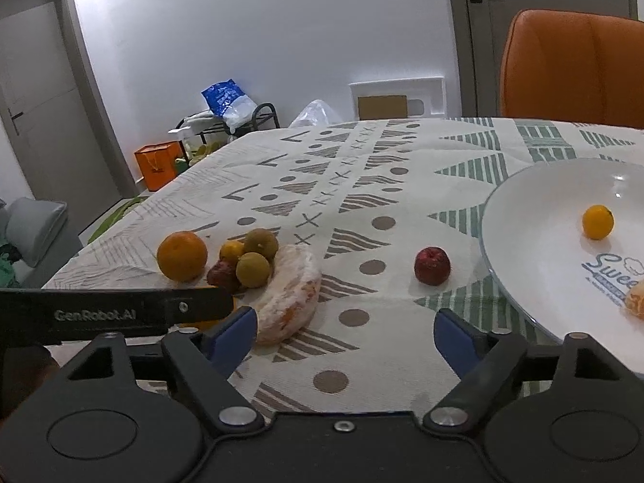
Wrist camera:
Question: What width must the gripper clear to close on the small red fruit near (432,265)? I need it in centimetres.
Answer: 2.4 centimetres.

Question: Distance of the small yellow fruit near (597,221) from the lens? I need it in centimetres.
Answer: 20.8 centimetres.

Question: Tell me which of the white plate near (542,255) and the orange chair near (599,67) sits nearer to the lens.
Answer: The white plate.

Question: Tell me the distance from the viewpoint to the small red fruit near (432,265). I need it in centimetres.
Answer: 22.1 centimetres.

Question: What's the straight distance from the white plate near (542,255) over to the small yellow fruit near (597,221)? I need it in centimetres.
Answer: 5.1 centimetres.

